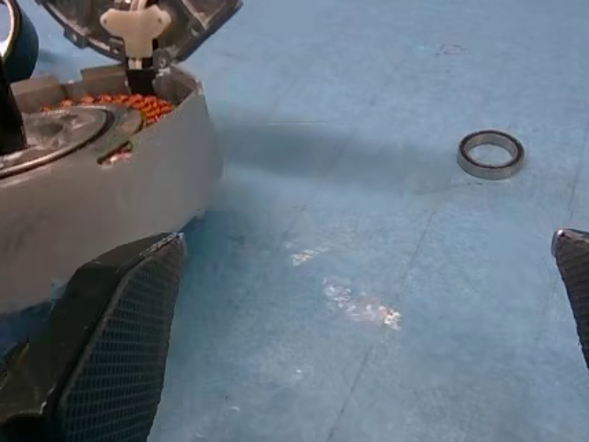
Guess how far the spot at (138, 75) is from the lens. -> Depth: 0.167 m.
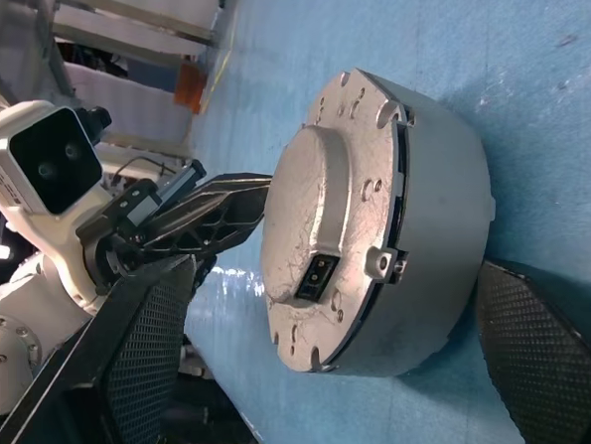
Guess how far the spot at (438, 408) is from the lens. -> Depth: 0.115 m.
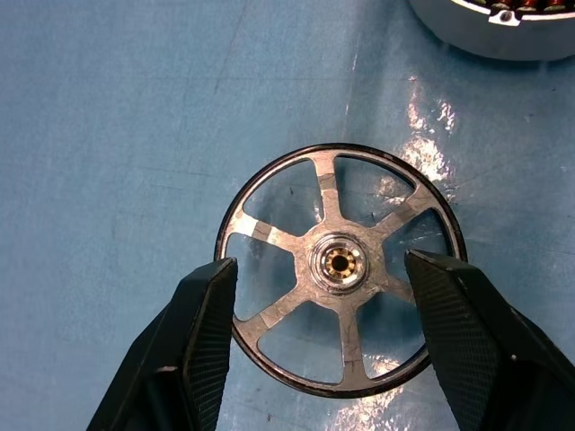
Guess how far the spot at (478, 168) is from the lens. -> Depth: 0.126 m.
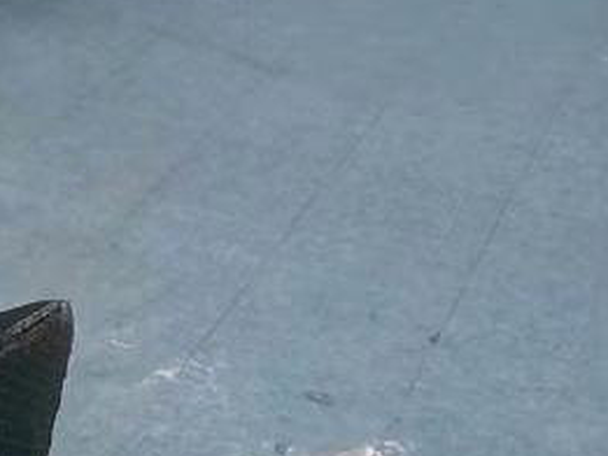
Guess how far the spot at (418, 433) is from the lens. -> Depth: 0.145 m.
